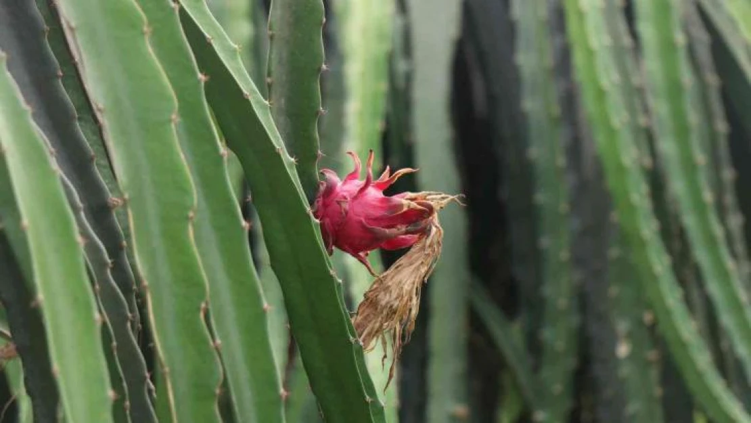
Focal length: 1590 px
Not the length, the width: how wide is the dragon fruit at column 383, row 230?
0.10 m
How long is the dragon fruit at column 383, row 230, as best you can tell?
0.20 m
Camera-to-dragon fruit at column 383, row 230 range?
1.34 m
